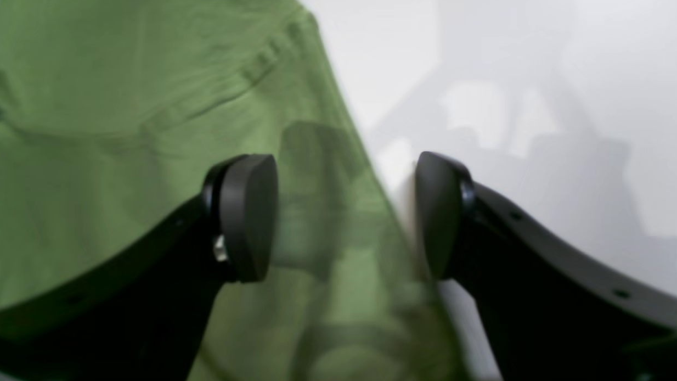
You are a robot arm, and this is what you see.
Range to pixel 224,329? A rough figure will do.
Answer:
144 mm
What distance is pixel 310,50 from the camera at? A rough figure will do.
Answer:
121 mm
what depth is pixel 411,250 at
A rough figure will do.
Answer:
125 mm
distance from camera to pixel 39,252? A rough figure will do.
Answer:
144 mm
How far from the camera would you say pixel 441,149 is? A rough figure will do.
Answer:
117 mm
How far is pixel 91,90 from me, looking through this camera? A rough figure will do.
Answer:
128 mm
